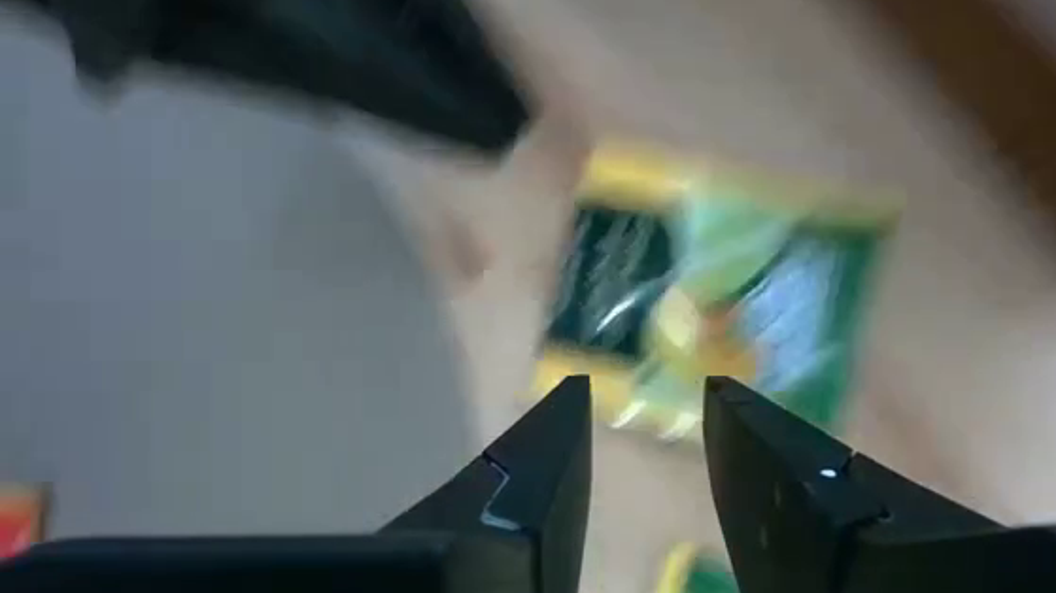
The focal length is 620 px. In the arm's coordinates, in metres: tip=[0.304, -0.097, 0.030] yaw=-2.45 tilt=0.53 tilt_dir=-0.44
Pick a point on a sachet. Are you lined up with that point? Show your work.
Sachet: pixel (728, 318)
Spot straight below the gripper: (682, 404)
Error right in the picture ~ 0.010 m
Error up in the picture ~ 0.020 m
Picture right, in the arm's axes = (cos(yaw), sin(yaw)) = (cos(-2.45), sin(-2.45)) = (-0.770, -0.638)
Picture up, in the arm's axes = (-sin(yaw), cos(yaw)) = (0.638, -0.770)
Move = error right * picture right + error up * picture up = 0.010 * (-0.770, -0.638) + 0.020 * (0.638, -0.770) = (0.005, -0.022) m
Target = tip + move = (0.304, -0.097) + (0.005, -0.022) = (0.309, -0.119) m
Distance to move = sqrt(0.005**2 + (-0.022)**2) = 0.023 m
Lined up (within 0.02 m)? 0.023 >= 0.02, so no
